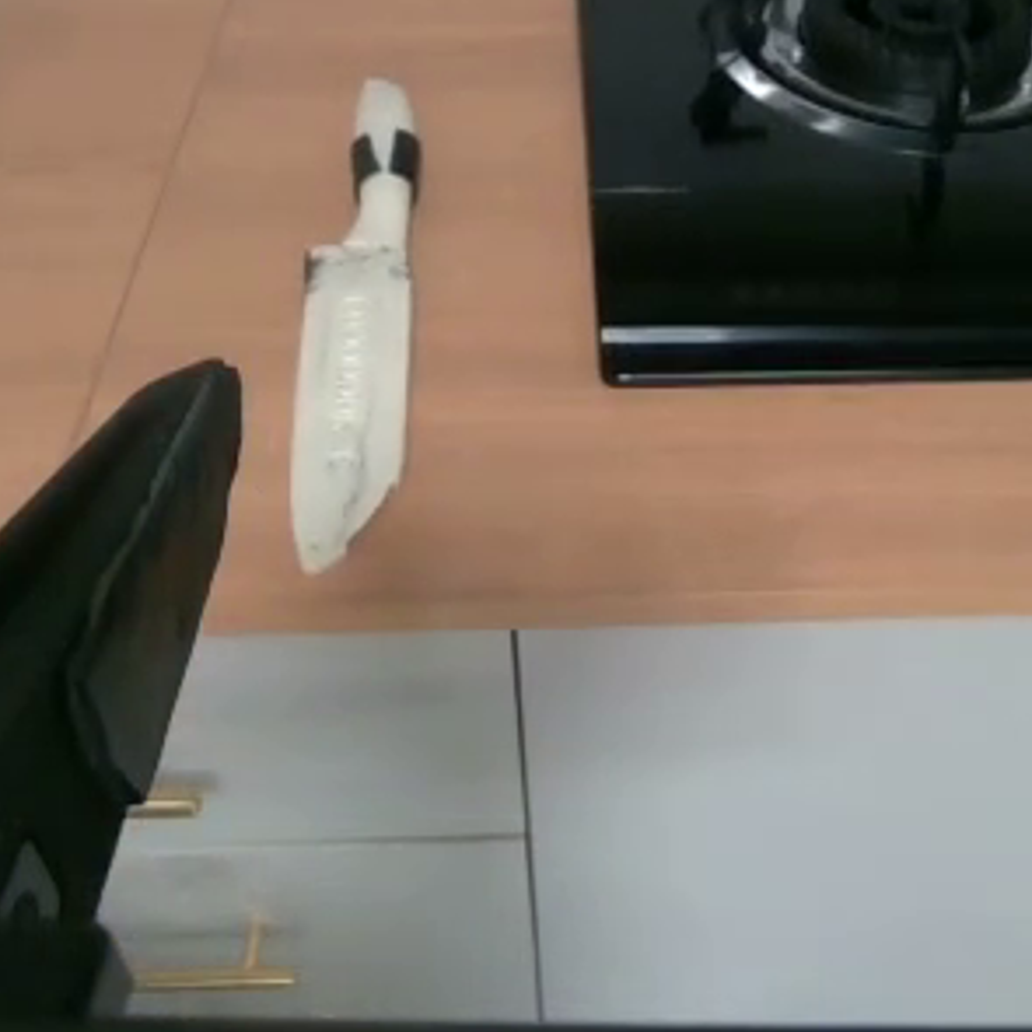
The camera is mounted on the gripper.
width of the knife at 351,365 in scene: 3.8 cm
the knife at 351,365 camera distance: 38.9 cm
